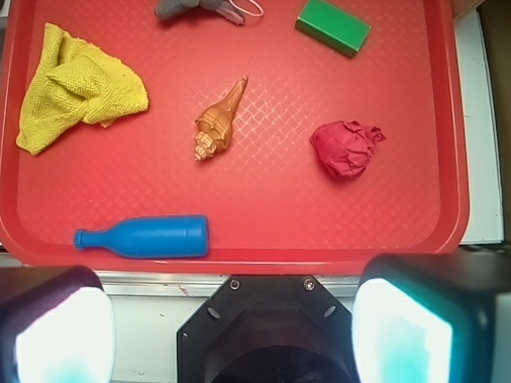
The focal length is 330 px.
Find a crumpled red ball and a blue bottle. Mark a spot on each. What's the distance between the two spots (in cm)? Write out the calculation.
Crumpled red ball: at (347, 148), depth: about 27.7 cm
Blue bottle: at (147, 235), depth: about 27.4 cm
Offset in the image plane: about 18.1 cm
Depth offset = 27.7 - 27.4 = 0.3 cm
Total distance = sqrt(offset in the image plane^2 + depth offset^2) = sqrt(18.1^2 + 0.3^2) = 18.1 cm
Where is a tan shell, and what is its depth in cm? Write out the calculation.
Pixel: (218, 119)
Edge pixels: (201, 113), (232, 121)
Apparent size = sqrt((232 - 201)^2 + (121 - 113)^2) = 32 px
Actual size: about 2.9 cm
Distance from the camera = focal length * actual size / apparent size = 330 * 2.9 / 32 = 29.9 cm
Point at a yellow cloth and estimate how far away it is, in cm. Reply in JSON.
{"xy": [78, 89], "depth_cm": 30.0}
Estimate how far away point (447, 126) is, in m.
0.297
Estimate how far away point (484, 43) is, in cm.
32.0
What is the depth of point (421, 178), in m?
0.303
